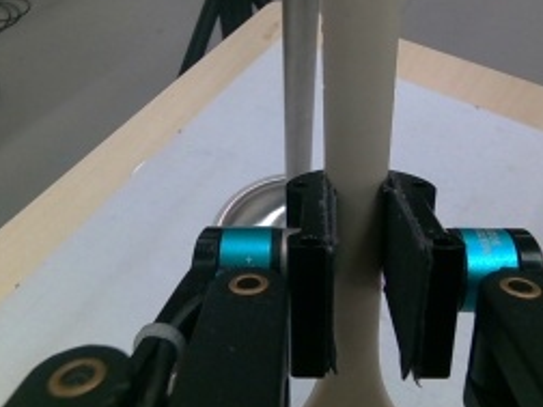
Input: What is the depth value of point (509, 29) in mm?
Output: 1629 mm
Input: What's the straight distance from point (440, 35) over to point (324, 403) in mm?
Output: 1756 mm
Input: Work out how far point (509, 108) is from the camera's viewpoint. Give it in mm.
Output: 508 mm
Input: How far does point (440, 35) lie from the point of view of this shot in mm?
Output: 1623 mm
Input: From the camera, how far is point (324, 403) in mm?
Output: 108 mm
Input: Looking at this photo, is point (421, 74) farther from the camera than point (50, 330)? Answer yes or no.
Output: Yes
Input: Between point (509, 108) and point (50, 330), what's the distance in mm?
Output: 501 mm
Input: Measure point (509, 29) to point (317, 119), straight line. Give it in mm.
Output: 1514 mm
